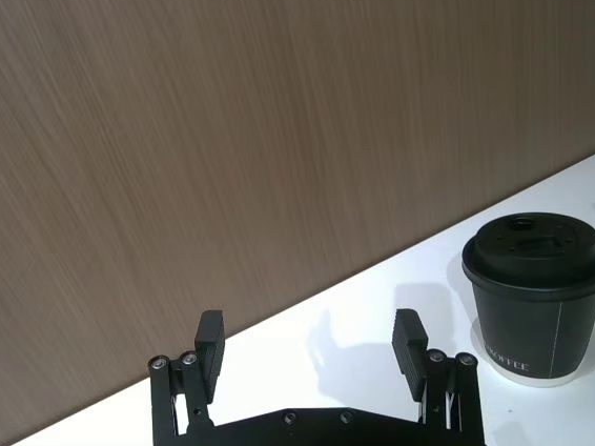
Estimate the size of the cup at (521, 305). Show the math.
Real span ≈ 11.7 cm
Opposite edges: (498, 369), (556, 215)
Span in pixels = √((556 - 498)² + (369 - 215)²) = 165 px
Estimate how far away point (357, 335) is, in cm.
38.8
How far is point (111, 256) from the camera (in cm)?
36.1
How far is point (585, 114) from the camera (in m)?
0.567
